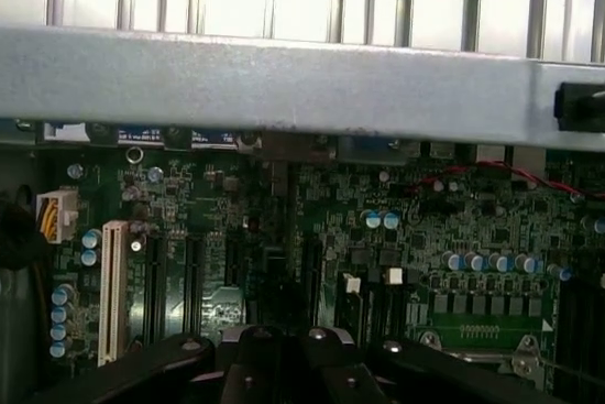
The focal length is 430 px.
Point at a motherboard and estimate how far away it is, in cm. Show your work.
Pixel: (436, 252)
Edge pixels: (53, 259), (577, 273)
Size in the image = sqrt((577 - 53)^2 + (273 - 259)^2) = 524 px
Actual size: about 28.2 cm
Distance from the camera = focal length * actual size / size in the image = 430 * 28.2 / 524 = 23.1 cm
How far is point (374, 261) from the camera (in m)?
0.230
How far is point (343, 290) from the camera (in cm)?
22.7
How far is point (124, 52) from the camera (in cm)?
7.5
